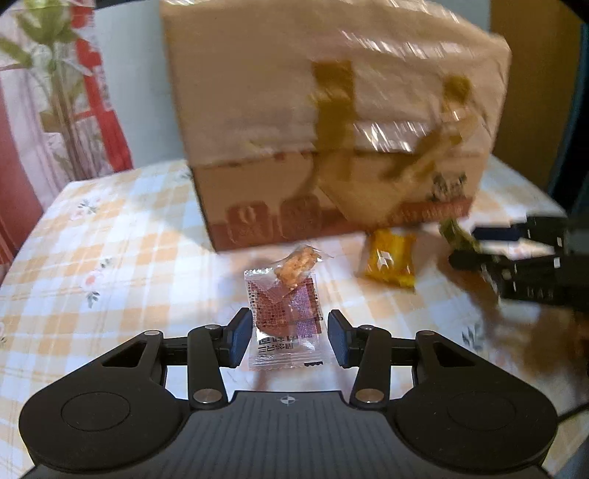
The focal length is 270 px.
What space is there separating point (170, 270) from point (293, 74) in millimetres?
195

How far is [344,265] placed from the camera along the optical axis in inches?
9.30

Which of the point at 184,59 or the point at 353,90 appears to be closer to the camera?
the point at 184,59

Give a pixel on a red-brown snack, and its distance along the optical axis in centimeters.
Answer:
[285, 312], 15.2 centimeters

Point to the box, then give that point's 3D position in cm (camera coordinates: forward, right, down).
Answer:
(331, 140), at (18.7, 3.2, -7.9)

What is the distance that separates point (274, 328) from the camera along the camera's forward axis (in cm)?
14.8

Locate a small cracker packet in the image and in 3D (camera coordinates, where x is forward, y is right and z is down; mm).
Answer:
(297, 264), at (165, 6, 9)

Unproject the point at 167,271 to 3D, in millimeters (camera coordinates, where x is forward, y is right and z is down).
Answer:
(239, -113, 21)

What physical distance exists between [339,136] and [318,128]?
0.02 meters

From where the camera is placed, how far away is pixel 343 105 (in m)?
0.17

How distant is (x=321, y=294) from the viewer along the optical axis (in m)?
0.22

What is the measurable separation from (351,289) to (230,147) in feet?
0.47

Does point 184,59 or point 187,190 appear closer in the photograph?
point 184,59

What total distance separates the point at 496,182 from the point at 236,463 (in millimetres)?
486

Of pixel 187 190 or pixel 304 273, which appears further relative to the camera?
pixel 187 190

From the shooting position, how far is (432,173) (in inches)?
8.75

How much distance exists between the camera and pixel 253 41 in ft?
0.44

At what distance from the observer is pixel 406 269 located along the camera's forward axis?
0.22m

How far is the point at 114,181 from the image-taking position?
39.6cm

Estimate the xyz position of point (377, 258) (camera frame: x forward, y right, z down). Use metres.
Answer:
(0.228, 0.076, 0.007)
